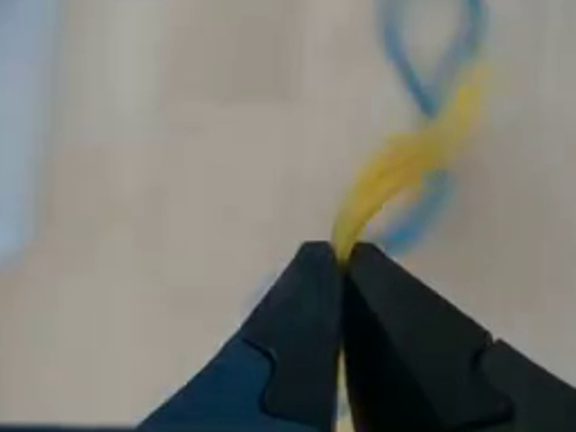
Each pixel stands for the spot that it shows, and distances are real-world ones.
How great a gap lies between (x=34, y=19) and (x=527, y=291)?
0.575 feet

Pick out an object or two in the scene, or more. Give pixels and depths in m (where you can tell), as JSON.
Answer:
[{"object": "thin yellow rubber band", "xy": [403, 165]}, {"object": "pale wooden table", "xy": [172, 30], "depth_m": 0.226}, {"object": "blue band", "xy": [430, 23]}]

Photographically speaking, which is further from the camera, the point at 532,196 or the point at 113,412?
the point at 113,412

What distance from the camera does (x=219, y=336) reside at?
0.753 feet

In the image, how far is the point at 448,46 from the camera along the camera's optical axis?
0.214 meters

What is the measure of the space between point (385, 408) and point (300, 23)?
16.1 cm

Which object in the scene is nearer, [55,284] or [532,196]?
[532,196]

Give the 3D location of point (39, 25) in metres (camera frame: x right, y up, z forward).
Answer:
(-0.082, 0.063, 0.231)

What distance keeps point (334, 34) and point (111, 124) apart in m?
0.076

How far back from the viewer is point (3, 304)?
23.9cm

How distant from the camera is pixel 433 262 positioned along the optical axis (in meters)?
0.219

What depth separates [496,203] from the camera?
215 millimetres

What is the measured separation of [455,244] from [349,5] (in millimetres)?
78

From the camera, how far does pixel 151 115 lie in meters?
0.228

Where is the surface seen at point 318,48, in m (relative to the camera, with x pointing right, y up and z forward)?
(0.009, 0.051, 0.219)

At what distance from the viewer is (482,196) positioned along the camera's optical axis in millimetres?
216

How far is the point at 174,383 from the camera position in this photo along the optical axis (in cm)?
23.3

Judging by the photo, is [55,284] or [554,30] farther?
[55,284]
